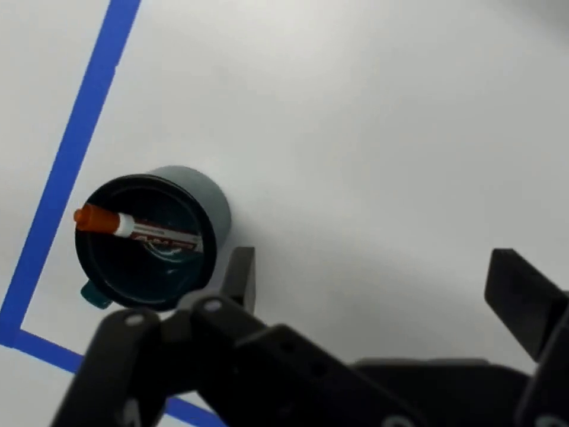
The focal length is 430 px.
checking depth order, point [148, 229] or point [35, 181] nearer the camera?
point [148, 229]

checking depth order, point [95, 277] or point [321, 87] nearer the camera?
point [95, 277]

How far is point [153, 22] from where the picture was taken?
36.8 centimeters

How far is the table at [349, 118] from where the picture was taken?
37.9 centimeters

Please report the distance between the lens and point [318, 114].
37.9 centimeters

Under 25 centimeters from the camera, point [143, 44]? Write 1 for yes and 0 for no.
0

